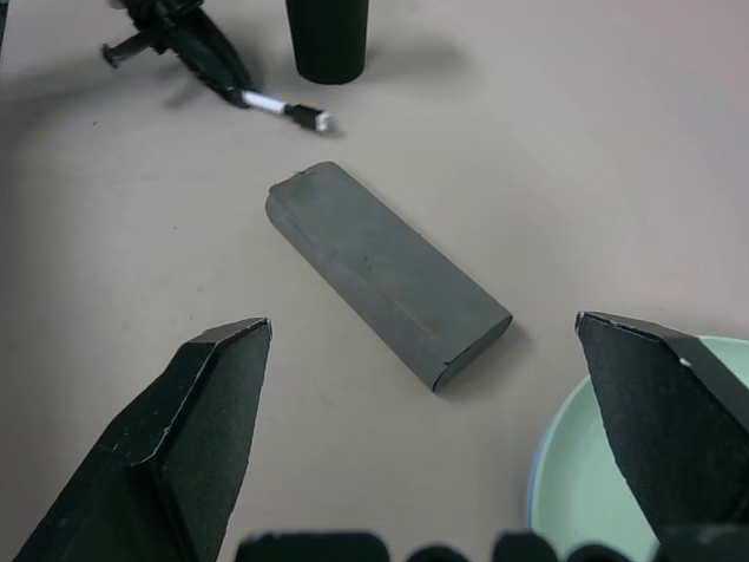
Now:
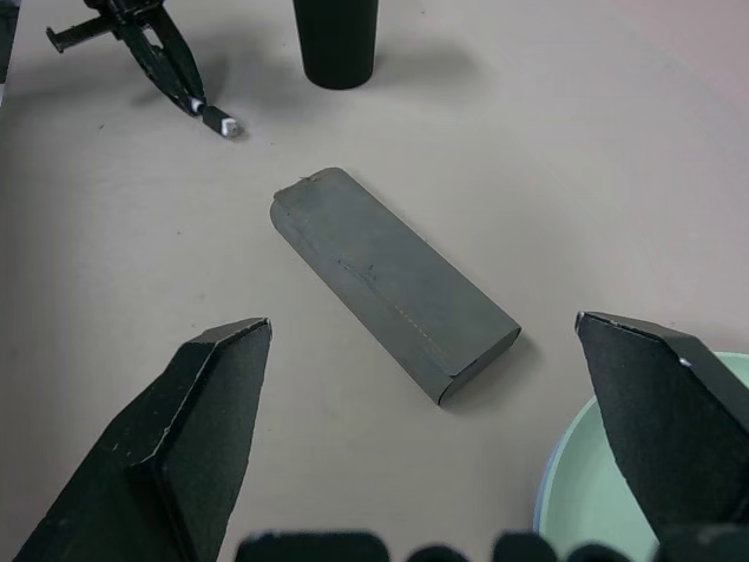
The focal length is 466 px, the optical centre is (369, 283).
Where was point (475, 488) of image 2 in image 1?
[470, 472]
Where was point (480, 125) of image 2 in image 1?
[471, 120]
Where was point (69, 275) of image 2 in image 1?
[65, 270]
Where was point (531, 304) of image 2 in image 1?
[522, 293]
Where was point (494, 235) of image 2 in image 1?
[486, 227]
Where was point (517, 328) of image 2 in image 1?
[508, 316]
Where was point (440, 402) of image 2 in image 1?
[435, 388]
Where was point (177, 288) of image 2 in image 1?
[174, 282]
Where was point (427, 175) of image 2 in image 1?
[420, 169]
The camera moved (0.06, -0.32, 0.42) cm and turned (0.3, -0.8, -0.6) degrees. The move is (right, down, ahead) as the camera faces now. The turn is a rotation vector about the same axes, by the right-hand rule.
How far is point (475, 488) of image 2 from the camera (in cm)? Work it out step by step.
Same point in image 1: (470, 472)
Lens distortion: small
Without the rotation = (470, 472) rotated by (-0.3, 0.8, 0.6) degrees = (475, 477)
Disparity in y = 477 − 488 = -11 px
Pixels from centre = 477 − 283 = 194 px
Depth = (focal length × move down − pixels from centre × move ahead) ÷ disparity = (466 × (-0.32) − 194 × 0.42) ÷ (-11) = (-149.12 − 81.48) ÷ (-11) = -230.6 ÷ (-11) = 21.0 cm
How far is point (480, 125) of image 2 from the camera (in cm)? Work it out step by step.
Same point in image 1: (471, 120)
Lens distortion: small
Without the rotation = (471, 120) rotated by (-0.3, 0.8, 0.6) degrees = (479, 123)
Disparity in y = 123 − 125 = -2 px, too small to triangulate
Depth by eye ≈ 34.6 cm
